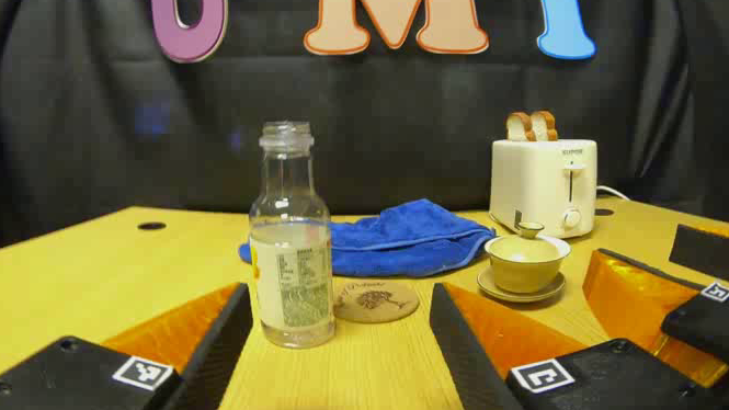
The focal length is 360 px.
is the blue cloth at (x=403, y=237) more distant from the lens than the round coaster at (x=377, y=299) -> Yes
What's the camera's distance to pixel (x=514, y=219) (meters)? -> 0.52 m
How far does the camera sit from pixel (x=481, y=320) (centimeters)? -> 11 cm
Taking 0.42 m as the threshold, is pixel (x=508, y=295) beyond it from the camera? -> No
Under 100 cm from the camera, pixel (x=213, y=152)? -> Yes
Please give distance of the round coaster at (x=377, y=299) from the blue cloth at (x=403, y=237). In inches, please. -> 6 in
